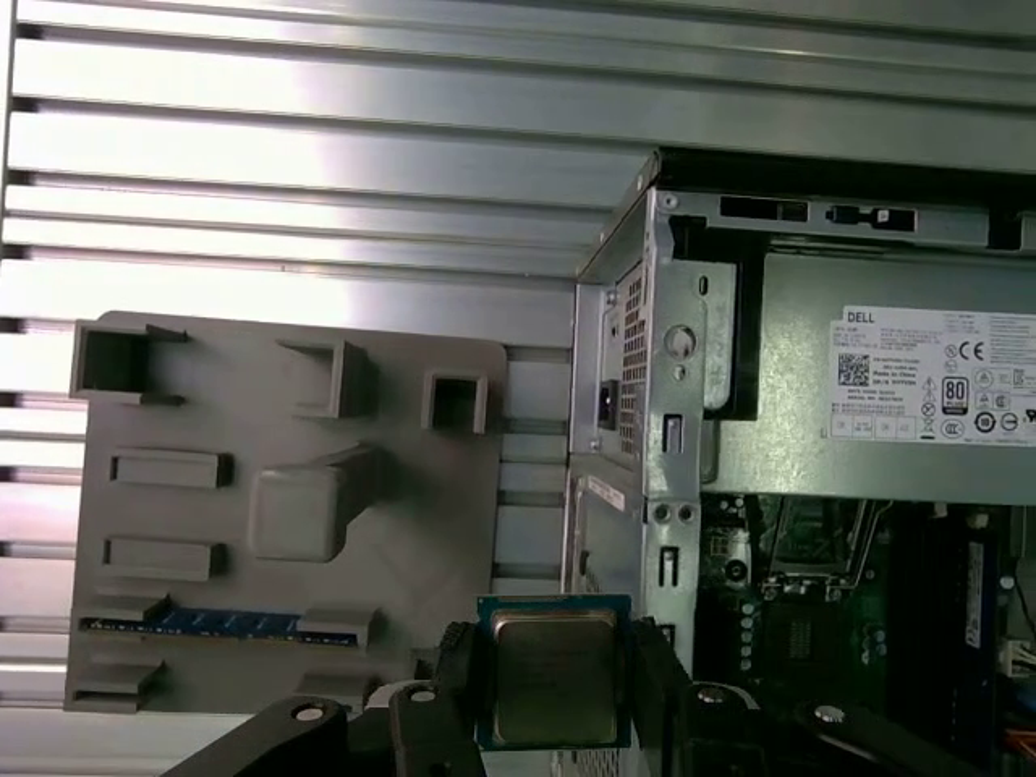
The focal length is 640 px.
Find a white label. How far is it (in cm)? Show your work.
Location: (918, 376)
Edges: (931, 443), (935, 311)
Span in the image = √((935 - 931)² + (443 - 311)²) = 132 px
Real span ≈ 4.2 cm
Distance = focal length · real span / span in the image = 640 · 4.2 / 132 = 20.4 cm
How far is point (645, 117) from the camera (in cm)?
36.0
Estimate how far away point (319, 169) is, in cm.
35.0
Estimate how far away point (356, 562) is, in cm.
34.1
